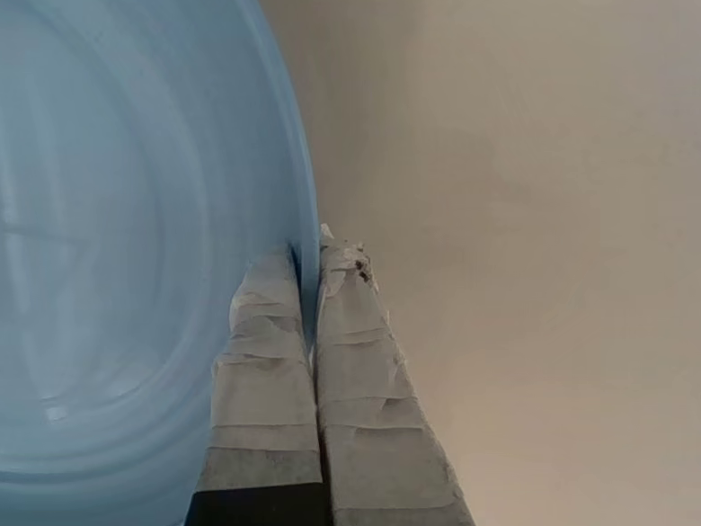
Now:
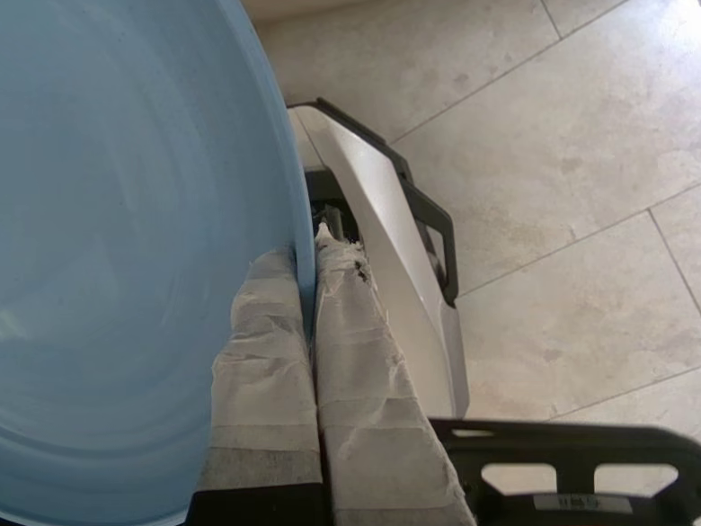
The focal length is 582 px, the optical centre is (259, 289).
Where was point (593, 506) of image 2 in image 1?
out of view
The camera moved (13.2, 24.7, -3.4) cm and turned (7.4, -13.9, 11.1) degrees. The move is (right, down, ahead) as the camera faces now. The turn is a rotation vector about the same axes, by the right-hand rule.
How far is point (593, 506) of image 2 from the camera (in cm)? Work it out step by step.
Same point in image 1: out of view, so can't triangulate
Depth by eye ≈ 28.3 cm
